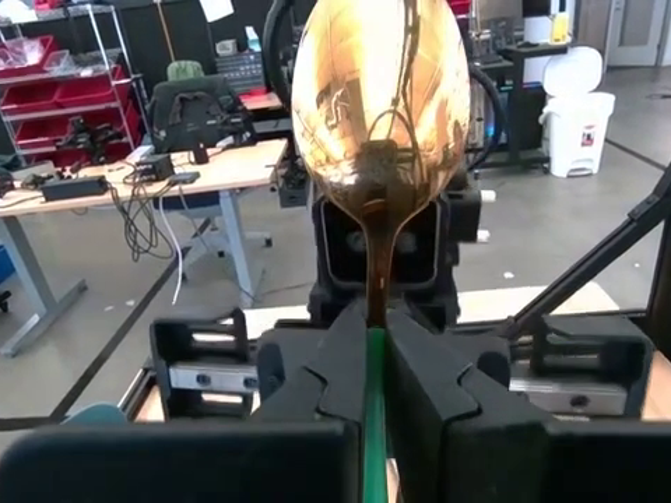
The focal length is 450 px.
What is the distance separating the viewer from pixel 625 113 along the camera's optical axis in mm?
4893

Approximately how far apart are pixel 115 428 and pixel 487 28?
4624 mm

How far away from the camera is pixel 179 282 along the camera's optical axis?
109.70 inches

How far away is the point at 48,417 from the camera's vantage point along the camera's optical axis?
192.1 cm

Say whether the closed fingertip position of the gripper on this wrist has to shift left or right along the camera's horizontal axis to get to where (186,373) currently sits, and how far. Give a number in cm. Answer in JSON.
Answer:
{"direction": "left", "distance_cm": 7.0}

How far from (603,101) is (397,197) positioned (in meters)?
4.062

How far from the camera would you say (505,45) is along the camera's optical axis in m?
3.766

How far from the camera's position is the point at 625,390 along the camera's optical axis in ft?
0.513

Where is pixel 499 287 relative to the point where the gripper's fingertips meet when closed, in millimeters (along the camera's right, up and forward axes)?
(848, -167, 2255)

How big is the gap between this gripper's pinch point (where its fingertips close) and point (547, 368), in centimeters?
9.1

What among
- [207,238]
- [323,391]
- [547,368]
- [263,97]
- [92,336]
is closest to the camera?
[323,391]

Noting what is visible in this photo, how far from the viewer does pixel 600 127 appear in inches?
137.84

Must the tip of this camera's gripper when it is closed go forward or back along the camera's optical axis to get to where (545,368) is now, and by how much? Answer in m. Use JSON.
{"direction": "forward", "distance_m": 0.056}

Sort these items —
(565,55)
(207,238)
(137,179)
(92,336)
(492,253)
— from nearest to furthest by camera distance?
(137,179) → (92,336) → (492,253) → (207,238) → (565,55)

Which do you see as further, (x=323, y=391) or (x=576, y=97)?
(x=576, y=97)

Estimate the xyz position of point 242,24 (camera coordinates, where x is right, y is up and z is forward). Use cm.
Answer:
(-95.1, 232.1, 461.8)

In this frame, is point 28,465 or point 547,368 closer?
point 28,465

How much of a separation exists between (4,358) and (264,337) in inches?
112.53

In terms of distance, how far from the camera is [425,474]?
69 millimetres

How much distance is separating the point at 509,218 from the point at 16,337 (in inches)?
122.50

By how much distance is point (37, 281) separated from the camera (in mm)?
2594

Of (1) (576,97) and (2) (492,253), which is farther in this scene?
(1) (576,97)

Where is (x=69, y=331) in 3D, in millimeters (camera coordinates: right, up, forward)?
(-1501, -454, 2518)

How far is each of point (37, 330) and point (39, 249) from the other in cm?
139.1

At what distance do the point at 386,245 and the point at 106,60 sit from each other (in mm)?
5354

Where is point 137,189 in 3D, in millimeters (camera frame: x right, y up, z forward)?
(-871, 273, 1983)

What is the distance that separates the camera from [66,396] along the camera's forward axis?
80.02 inches
